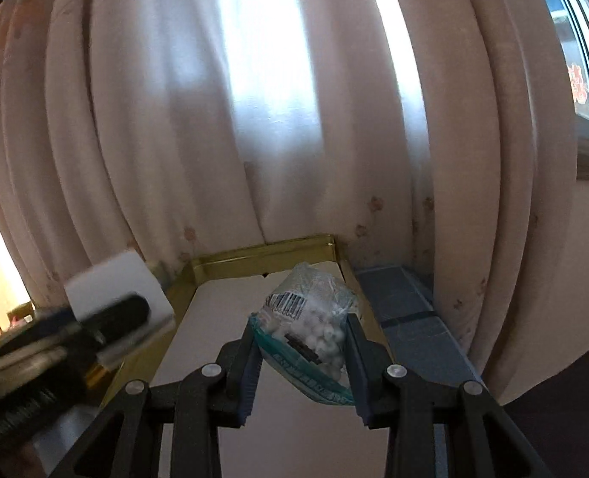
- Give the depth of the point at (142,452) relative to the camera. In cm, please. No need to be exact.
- About 4cm.
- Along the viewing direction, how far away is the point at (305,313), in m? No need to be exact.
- Close to 0.11m.
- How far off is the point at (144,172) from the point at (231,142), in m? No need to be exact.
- That's roughly 0.12m.
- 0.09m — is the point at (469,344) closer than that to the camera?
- no
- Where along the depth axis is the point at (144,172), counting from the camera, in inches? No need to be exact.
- Looks like 11in.
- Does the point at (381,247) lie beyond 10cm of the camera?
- yes
